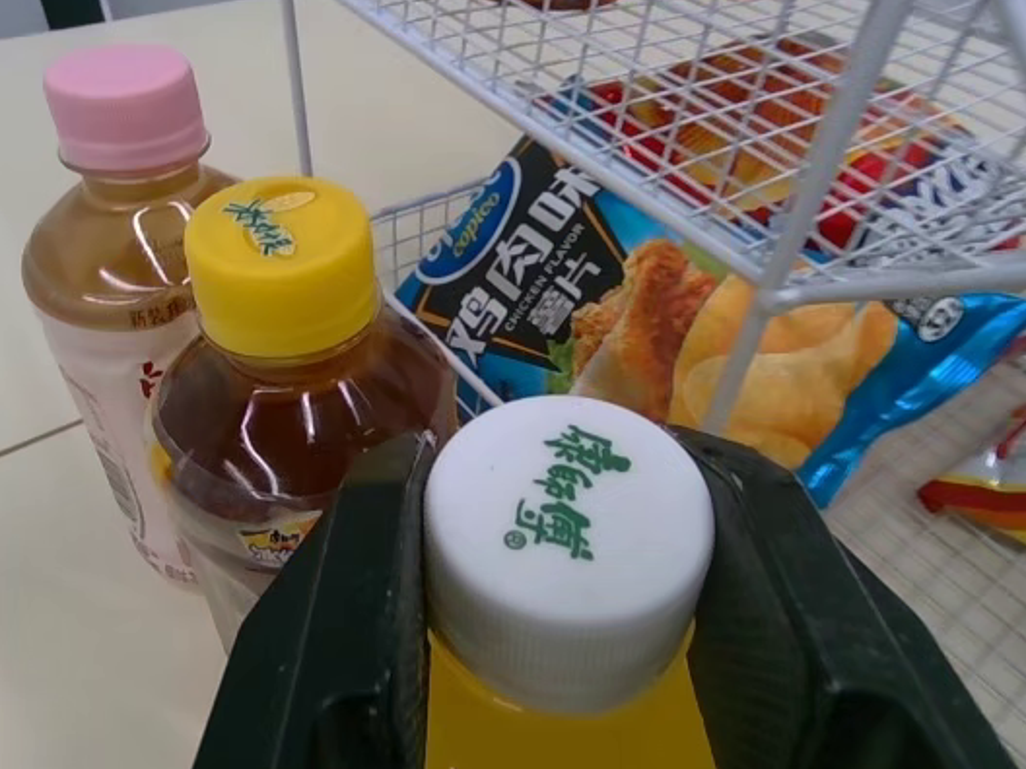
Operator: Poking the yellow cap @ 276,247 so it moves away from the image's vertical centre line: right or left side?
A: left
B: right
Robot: B
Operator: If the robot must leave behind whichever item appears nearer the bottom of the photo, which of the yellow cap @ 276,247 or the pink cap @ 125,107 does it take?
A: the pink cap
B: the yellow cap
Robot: A
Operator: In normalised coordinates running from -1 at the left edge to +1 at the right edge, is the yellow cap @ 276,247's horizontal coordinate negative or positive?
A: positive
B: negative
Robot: B
